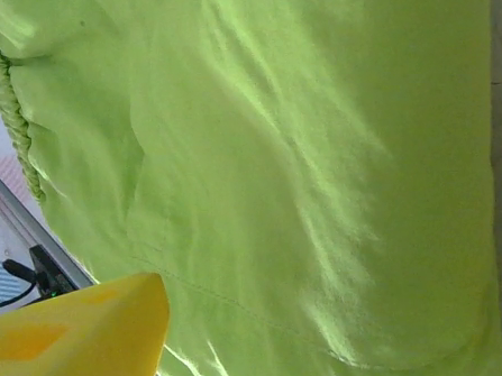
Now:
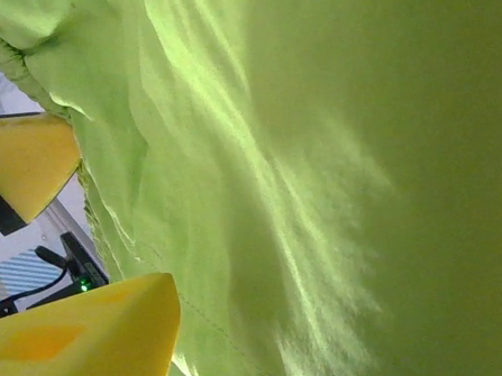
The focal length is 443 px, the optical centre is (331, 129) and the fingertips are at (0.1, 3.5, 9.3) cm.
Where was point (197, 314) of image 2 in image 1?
[204, 293]
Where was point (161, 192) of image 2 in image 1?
[160, 193]
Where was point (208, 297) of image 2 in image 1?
[217, 276]
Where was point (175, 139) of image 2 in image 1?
[179, 145]
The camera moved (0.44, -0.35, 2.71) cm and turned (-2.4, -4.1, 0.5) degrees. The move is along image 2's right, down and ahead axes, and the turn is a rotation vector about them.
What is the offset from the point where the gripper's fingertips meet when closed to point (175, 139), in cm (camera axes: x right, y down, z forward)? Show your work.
Same point in image 1: (179, 145)
Lens distortion: small
Corrected for the turn = (179, 145) rotated by (2.4, 4.1, -0.5) degrees = (214, 127)
Disparity in x = 214 − 175 = 39 px
Pixels from centre = 214 − 331 = -117 px
Depth = (focal length × move right − pixels from centre × move ahead) / disparity = (443 × 0.44 − (-117) × 2.71) / 39 = (194.92 − (-317.07)) / 39 = 511.99 / 39 = 13.1 cm
Right of the camera = (x − centre x) × depth / focal length = (175 − 331) × 13.1 / 443 = -4.6 cm
Down from the camera = (y − centre y) × depth / focal length = (139 − 129) × 13.1 / 443 = 0.3 cm
Offset = (right, down, depth) − fingertips = (-4.6, 0.3, 13.1) − (0.1, 3.5, 9.3) = (-4.7, -3.2, 3.8) cm
If I closed now, would that point be between the fingertips? no
